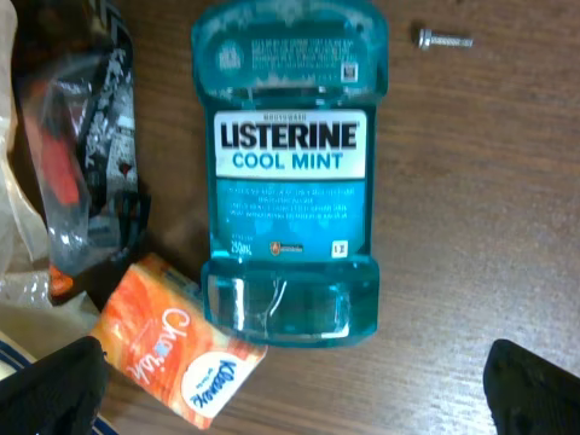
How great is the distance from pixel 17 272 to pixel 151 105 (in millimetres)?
102

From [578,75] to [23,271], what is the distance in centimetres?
26.1

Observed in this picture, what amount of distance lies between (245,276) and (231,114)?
63 mm

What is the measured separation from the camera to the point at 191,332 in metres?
0.18

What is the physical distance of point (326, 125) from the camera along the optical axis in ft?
0.46

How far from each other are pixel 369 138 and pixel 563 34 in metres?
0.09

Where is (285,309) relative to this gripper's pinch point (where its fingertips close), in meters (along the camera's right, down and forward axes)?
(-0.002, 0.002, 0.061)

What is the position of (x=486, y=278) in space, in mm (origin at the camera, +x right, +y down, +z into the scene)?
(91, 28, 181)

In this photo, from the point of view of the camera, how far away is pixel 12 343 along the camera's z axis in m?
0.17

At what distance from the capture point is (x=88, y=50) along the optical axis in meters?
0.16

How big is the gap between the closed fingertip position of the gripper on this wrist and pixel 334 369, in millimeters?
118

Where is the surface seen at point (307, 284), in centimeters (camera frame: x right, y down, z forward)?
(0.7, 2.6, 15.4)

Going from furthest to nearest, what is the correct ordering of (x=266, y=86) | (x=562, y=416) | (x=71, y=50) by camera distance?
(x=71, y=50), (x=266, y=86), (x=562, y=416)

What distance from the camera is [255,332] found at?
6.36 inches

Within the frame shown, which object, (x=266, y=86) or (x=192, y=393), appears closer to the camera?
(x=266, y=86)

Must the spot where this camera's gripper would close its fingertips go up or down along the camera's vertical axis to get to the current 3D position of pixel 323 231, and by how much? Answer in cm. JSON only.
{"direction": "up", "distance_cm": 2.9}

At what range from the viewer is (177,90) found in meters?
0.18

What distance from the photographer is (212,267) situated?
0.543 feet

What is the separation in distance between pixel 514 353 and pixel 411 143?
0.358ft

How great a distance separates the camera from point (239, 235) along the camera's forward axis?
0.16m

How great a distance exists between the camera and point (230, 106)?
0.482ft

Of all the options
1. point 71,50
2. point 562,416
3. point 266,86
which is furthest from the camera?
point 71,50

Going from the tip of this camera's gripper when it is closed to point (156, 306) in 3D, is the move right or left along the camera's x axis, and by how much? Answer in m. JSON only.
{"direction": "left", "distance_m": 0.061}

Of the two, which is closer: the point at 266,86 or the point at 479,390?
the point at 266,86

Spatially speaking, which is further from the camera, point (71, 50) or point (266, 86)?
point (71, 50)

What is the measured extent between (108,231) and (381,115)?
0.13 metres

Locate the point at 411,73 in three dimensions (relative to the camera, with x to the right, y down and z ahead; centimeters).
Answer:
(5.2, -6.2, 16.7)
